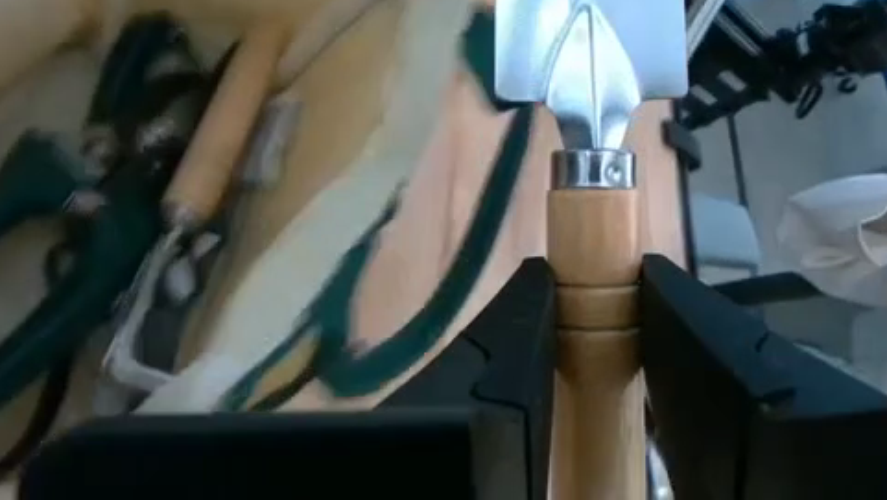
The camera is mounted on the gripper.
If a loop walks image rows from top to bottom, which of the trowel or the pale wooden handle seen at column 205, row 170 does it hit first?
the trowel
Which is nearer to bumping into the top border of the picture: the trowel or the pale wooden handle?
the trowel
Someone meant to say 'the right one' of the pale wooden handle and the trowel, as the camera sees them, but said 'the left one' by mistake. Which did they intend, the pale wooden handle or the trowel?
the trowel
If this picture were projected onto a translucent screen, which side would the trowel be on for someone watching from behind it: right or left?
left
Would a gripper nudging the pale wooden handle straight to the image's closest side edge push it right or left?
left
